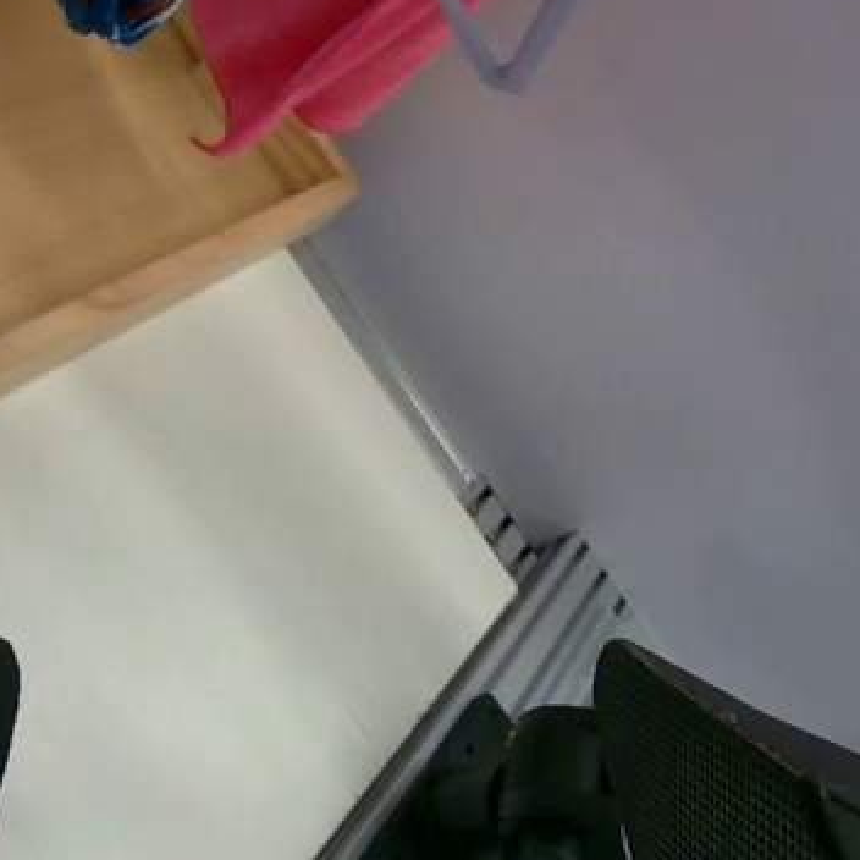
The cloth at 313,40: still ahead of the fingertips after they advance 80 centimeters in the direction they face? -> no
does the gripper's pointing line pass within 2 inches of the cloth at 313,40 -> no
